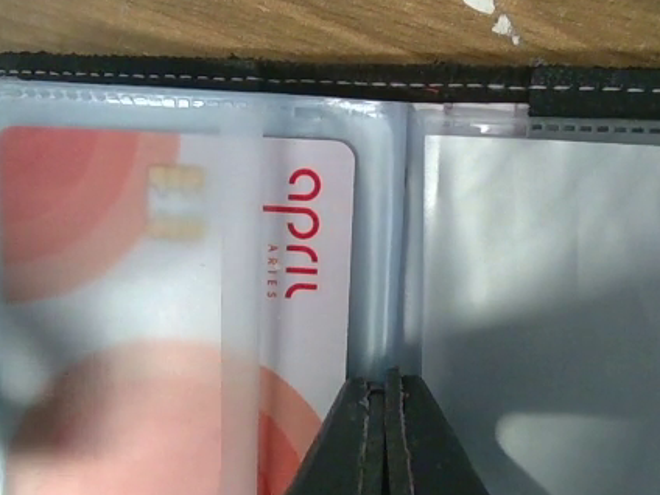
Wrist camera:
Prompt: What's the distance between pixel 648,50 and pixel 322,164? (Unit: centimetres)
Response: 4.8 cm

Prompt: If I drew a straight line from pixel 455,136 to pixel 304,428, how long would it be? (Unit: centimetres)
Response: 4.9 cm

Prompt: Depth of pixel 284,58 from the viewer? (Unit: centimetres)
Response: 9.8 cm

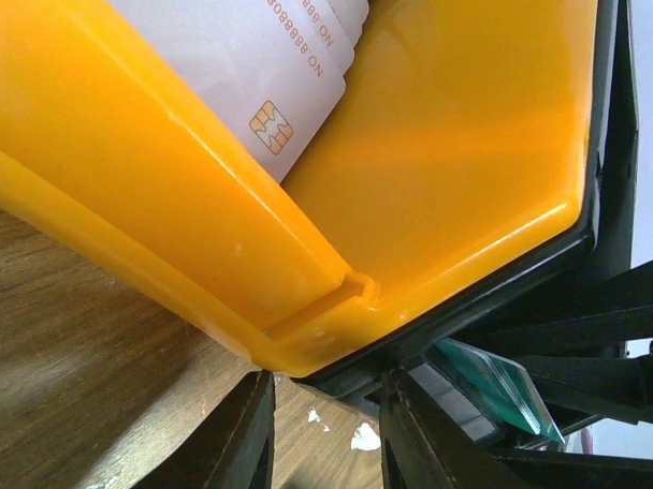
Prompt: What's the distance between pixel 302,95 and pixel 3,341? (Unit: centimetres)
Response: 8.3 cm

Prompt: If I drew a straight line from pixel 378,10 to pixel 89,371, how long would it be? (Unit: centimetres)
Response: 12.8 cm

Prompt: Depth of pixel 274,161 from the viewer? (Unit: centimetres)
Response: 10.6 cm

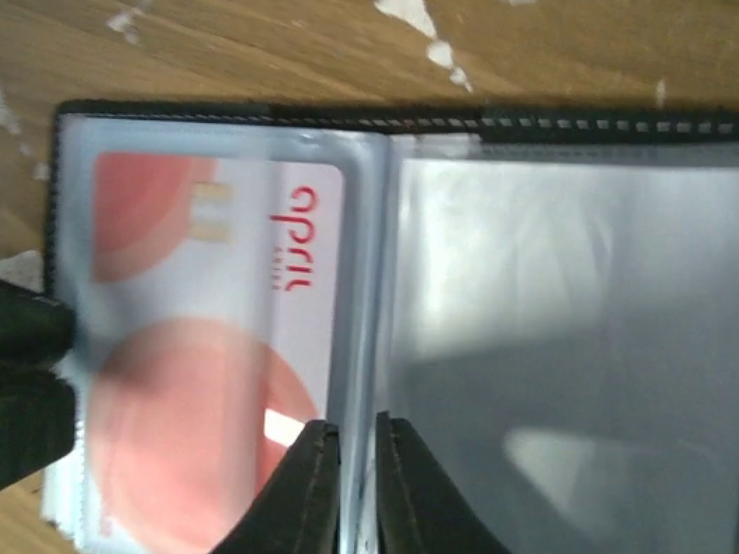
Prompt: What's the distance between pixel 711,192 and pixel 231,434? (Unit: centimetres)
Response: 9.6 cm

Prompt: If I drew a straight line from pixel 147,398 to pixel 318,30, how long would it be? (Unit: centimetres)
Response: 8.3 cm

Prompt: Depth of pixel 711,192 from the viewer? (Unit: centimetres)
Response: 8.9 cm

